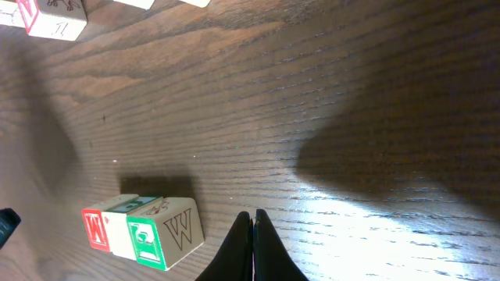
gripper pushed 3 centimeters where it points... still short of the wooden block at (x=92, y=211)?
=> yes
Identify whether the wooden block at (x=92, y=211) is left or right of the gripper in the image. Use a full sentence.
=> Relative to the gripper, the wooden block at (x=92, y=211) is on the left.
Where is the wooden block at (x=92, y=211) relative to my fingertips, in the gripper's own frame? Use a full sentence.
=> The fingertips will meet the wooden block at (x=92, y=211) after a gripper-frame move of 10.7 centimeters left, 4.6 centimeters down and 6.4 centimeters forward.
